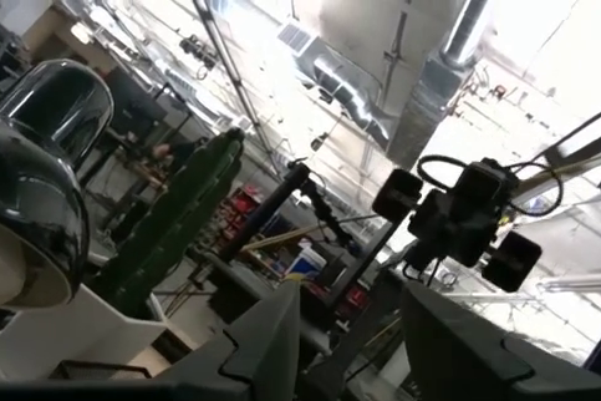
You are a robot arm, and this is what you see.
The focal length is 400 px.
If the gripper visits the cactus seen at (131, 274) and then comes home, is the outward part of the trip rightward as seen from the wrist camera? no
Which side edge of the image, left or right, would the cactus reach if pushed sideways along the longest route out? right
Would `dist(the cactus) < dist(the desk lamp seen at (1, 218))` evaluate to true, with dist measured from the camera? no
If the desk lamp slid straight toward the gripper, which way would it move across this image, right or left? right
Which fits the blank to make this false, closer to or farther from: 'the desk lamp is ___ the camera than the cactus'? farther from
